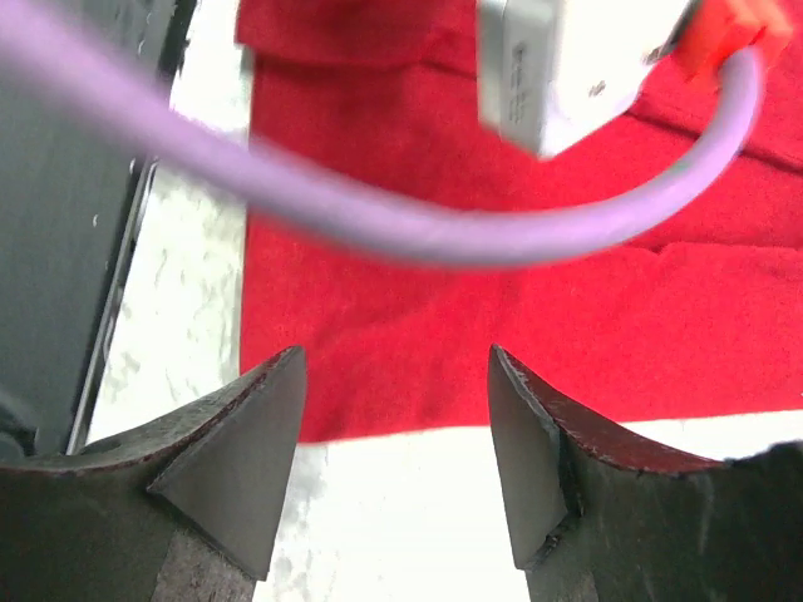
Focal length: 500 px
1. Compared with the jaws, is the red cloth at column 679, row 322 on the left or the right?
Right
2. How far forward must the end effector still travel before its fingertips draw level with the red cloth?
98 mm
